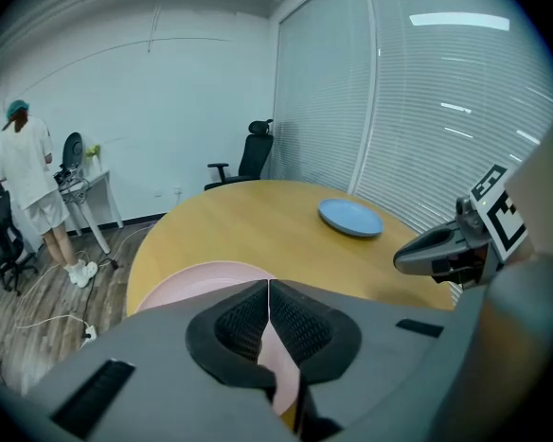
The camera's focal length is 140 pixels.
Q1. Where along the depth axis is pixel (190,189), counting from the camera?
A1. 165.0 cm

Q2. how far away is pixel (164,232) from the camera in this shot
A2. 35.7 cm

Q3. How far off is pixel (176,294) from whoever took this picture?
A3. 20.2 cm

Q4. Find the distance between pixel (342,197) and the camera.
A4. 74.7 cm

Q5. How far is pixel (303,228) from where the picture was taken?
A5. 45.8 cm

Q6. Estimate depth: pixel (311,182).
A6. 120.2 cm

